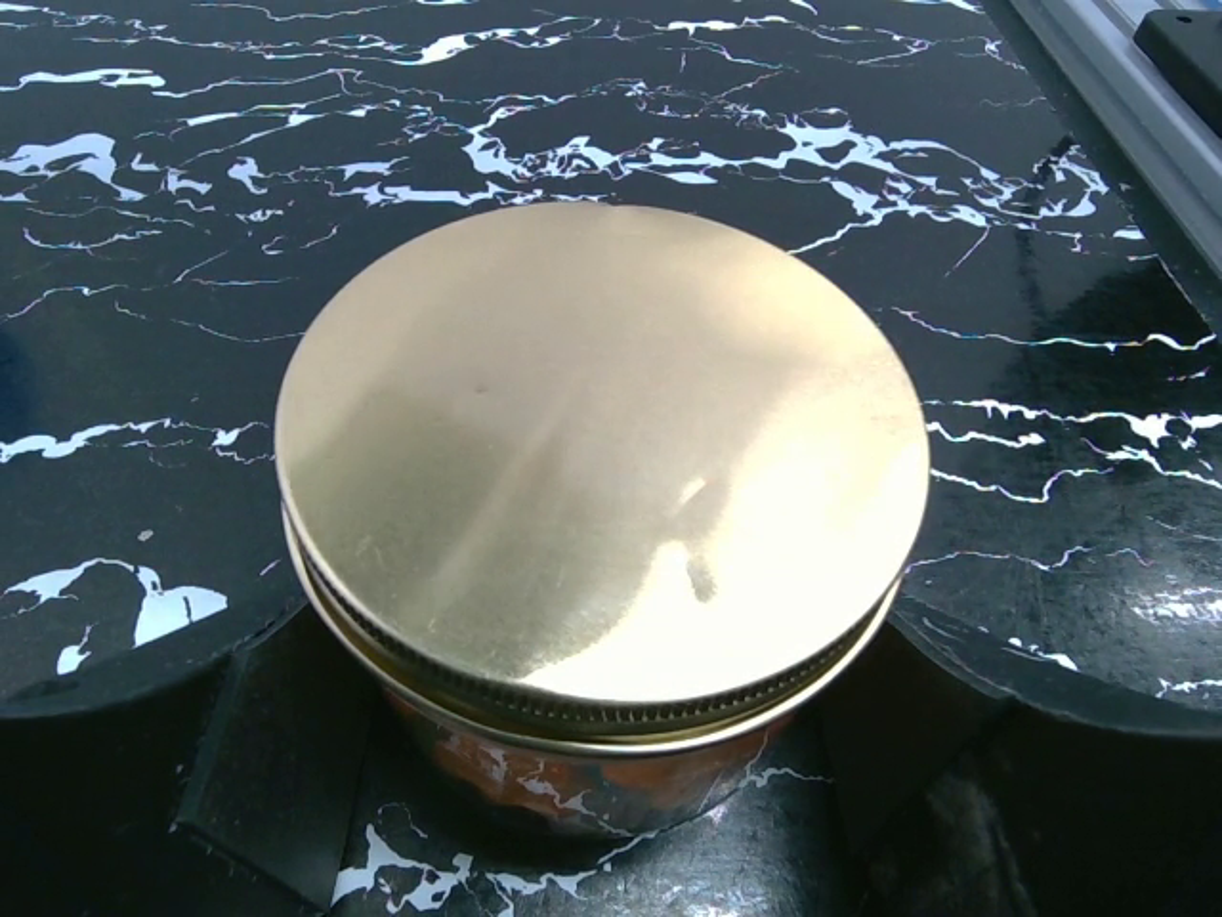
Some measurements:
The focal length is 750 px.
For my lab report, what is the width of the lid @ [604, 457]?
77 mm

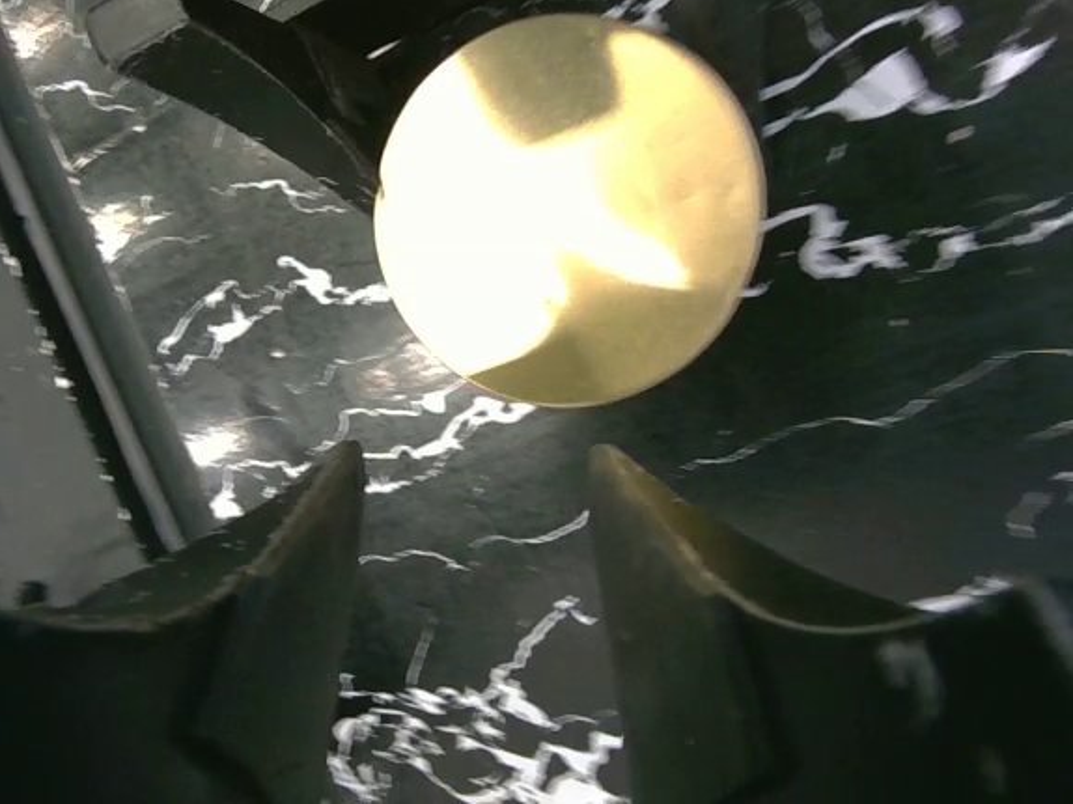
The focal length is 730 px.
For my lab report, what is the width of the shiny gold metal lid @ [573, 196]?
81 mm

